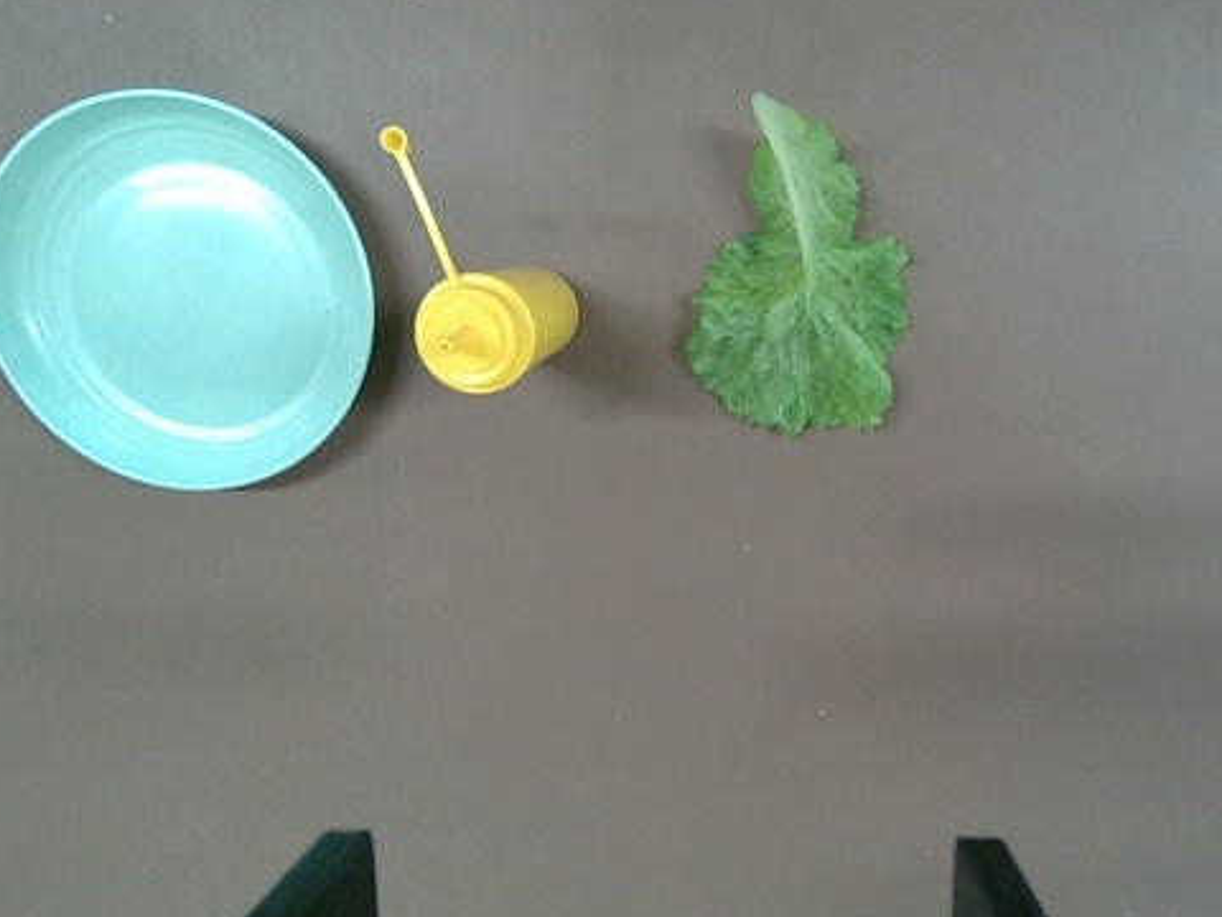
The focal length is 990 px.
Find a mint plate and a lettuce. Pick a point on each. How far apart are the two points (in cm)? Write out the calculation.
Mint plate: at (169, 289), depth ≈ 50.9 cm
Lettuce: at (805, 304), depth ≈ 50.3 cm
Offset in the image plane ≈ 33.1 cm
Depth offset = 50.9 − 50.3 = 0.6 cm
Distance = √(offset in the image plane² + depth offset²) = √(33.1² + 0.6²) = 33.1 cm
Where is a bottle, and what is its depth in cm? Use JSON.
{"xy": [500, 324], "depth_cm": 37.7}
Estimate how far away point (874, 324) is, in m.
0.520
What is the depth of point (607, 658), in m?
0.569
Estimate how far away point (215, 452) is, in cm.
52.2
